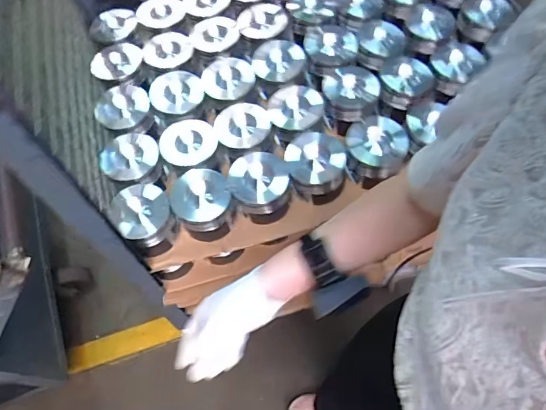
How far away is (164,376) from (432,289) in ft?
4.270

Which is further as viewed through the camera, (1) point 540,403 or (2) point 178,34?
(2) point 178,34

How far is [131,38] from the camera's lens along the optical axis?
1.070 m

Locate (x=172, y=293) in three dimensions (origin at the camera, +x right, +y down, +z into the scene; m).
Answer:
(-0.221, 0.194, 0.960)

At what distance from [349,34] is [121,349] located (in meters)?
1.223

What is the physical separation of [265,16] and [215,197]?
494mm

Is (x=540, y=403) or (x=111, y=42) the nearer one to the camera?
(x=540, y=403)

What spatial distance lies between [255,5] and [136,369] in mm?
1175

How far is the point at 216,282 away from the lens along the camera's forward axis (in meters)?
0.973

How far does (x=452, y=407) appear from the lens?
31.9 cm

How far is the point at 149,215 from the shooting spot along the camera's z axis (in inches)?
33.04

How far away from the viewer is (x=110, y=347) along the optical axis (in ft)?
4.864

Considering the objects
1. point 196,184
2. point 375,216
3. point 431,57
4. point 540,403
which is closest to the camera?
point 540,403

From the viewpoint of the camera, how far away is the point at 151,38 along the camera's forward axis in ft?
3.392

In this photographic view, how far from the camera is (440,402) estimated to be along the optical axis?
0.345 metres

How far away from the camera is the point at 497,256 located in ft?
0.953

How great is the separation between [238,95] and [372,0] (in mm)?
446

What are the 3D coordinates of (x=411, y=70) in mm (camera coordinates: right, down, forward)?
(292, -285, 923)

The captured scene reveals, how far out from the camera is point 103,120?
922mm

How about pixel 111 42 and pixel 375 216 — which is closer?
pixel 375 216

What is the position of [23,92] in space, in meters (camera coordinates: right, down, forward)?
(-0.335, -0.151, 0.586)

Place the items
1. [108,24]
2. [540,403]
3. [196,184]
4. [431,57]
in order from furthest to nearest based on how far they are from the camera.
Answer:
[108,24]
[431,57]
[196,184]
[540,403]

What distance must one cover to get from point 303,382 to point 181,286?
654 mm
